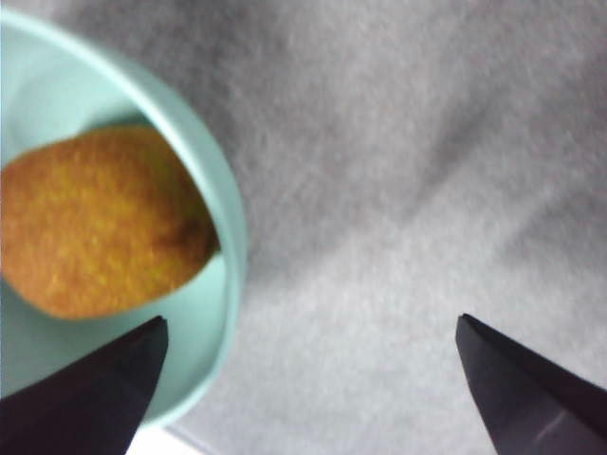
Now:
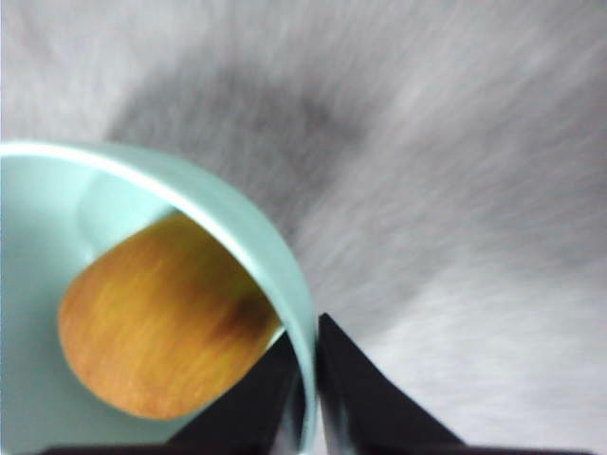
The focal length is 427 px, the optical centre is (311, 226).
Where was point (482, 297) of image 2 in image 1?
[435, 230]
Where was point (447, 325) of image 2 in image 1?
[402, 259]
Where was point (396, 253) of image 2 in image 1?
[355, 186]
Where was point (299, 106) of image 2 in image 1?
[262, 32]
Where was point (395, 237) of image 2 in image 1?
[354, 169]
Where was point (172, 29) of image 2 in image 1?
out of view
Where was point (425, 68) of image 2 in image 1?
out of view
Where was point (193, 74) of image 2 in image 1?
out of view
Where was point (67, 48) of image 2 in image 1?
out of view
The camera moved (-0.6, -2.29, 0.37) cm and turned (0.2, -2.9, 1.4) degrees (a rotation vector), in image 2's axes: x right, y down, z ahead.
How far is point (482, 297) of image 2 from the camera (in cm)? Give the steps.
In image 1: (435, 230)
Lens distortion: small
Corrected for the turn = (435, 230) rotated by (-0.2, 2.9, -1.4) degrees = (459, 228)
Parallax in y = 228 - 297 = -69 px
Pixels from centre = 228 - 226 = 2 px
Depth = (focal length * move down - pixels from centre * move ahead) / parallax = (427 * (-2.29) - 2 * 0.37) / (-69) = (-977.83 - 0.74) / (-69) = -978.57 / (-69) = 14.2 cm
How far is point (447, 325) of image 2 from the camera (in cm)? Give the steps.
In image 1: (402, 259)
Lens distortion: small
Corrected for the turn = (402, 259) rotated by (-0.2, 2.9, -1.4) degrees = (426, 258)
Parallax in y = 258 - 325 = -67 px
Pixels from centre = 258 - 226 = 32 px
Depth = (focal length * move down - pixels from centre * move ahead) / parallax = (427 * (-2.29) - 32 * 0.37) / (-67) = (-977.83 - 11.84) / (-67) = -989.67 / (-67) = 14.8 cm
